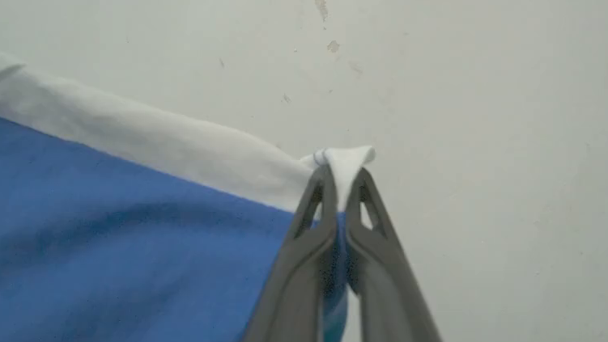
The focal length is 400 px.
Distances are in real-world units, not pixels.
- Based on this photo, what's the distance between point (428, 187) and point (343, 3)?
- 11.1 in
- Does the camera see point (282, 91) from a shorter distance than point (414, 95)? (yes/no)
- no
- I'd like to know which is nearer the camera: point (300, 82) or point (532, 288).
- point (532, 288)
- distance from point (282, 91) to point (300, 82)?
- 1.3 in
